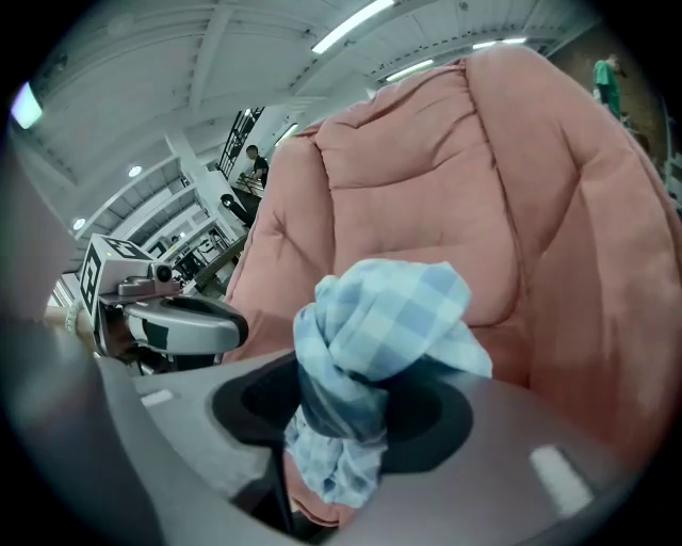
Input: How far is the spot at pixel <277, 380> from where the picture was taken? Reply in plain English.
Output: Relative to the camera, the spot at pixel <277, 380> sits at a depth of 6.4 cm.
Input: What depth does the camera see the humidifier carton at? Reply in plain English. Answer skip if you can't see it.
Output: skip
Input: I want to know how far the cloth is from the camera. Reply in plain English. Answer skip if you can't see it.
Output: The range from the camera to the cloth is 6.9 cm.
